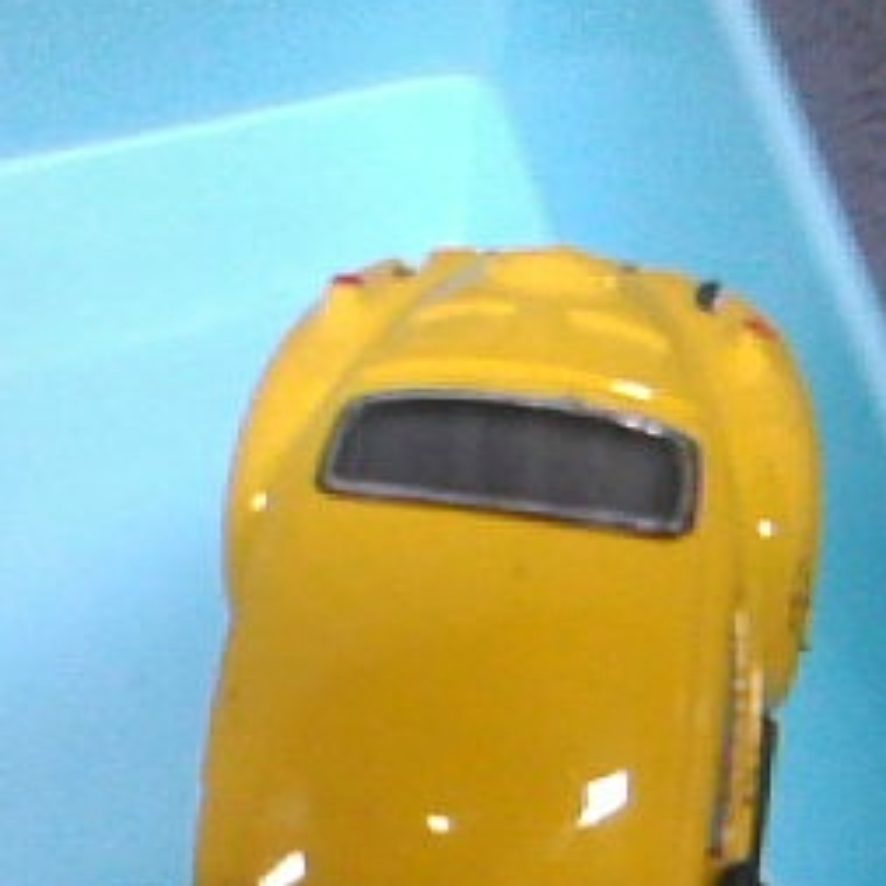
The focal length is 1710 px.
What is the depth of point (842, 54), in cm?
34.3
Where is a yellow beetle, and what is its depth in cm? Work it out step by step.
Position in the image: (527, 495)
Endpoints: (221, 664), (765, 743)
Apparent size = √((765 − 221)² + (743 − 664)²) = 550 px
True size ≈ 3.9 cm
Distance = focal length × true size ÷ apparent size = 1710 × 3.9 ÷ 550 = 12.1 cm
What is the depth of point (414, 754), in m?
0.114
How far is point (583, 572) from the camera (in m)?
0.117
